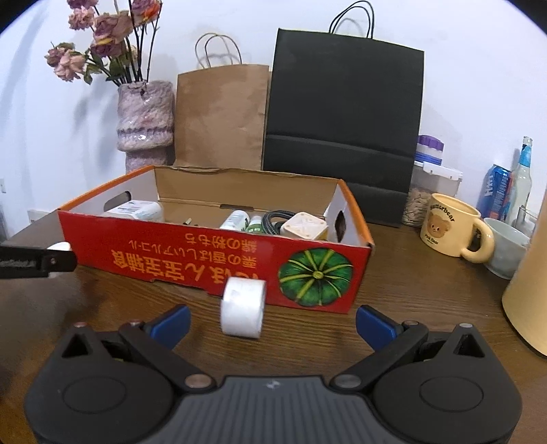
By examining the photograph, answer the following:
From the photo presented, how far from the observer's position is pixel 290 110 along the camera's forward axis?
14.76 inches

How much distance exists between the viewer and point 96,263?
236 mm

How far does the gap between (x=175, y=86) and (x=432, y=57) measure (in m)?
0.583

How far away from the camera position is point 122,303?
204mm

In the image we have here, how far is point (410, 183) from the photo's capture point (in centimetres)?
38.1

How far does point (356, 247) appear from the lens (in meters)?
0.184

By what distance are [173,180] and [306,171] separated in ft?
0.770

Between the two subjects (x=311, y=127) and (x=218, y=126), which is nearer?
(x=311, y=127)

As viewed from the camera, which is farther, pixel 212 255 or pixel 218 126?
pixel 218 126

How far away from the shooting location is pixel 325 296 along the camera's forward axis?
0.210 m

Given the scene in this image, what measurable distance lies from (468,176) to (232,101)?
547 millimetres

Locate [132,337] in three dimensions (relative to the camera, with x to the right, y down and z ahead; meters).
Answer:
(-0.049, 0.031, 0.074)

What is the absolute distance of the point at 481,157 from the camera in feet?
1.374

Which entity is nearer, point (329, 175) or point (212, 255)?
point (212, 255)

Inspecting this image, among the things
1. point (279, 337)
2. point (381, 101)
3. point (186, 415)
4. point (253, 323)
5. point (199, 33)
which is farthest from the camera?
point (199, 33)

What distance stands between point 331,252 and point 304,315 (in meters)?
0.065

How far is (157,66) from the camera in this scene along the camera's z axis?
1.493 ft

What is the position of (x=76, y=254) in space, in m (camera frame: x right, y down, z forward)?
(-0.236, 0.010, 0.235)

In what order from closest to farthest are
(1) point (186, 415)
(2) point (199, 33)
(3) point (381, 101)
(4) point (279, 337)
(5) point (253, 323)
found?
(1) point (186, 415)
(5) point (253, 323)
(4) point (279, 337)
(3) point (381, 101)
(2) point (199, 33)

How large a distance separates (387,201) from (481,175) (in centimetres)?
31.5

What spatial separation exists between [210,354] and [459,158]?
1.981 feet

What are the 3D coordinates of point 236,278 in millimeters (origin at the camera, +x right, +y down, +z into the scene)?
(-28, 24, 184)

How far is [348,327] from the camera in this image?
0.677 ft
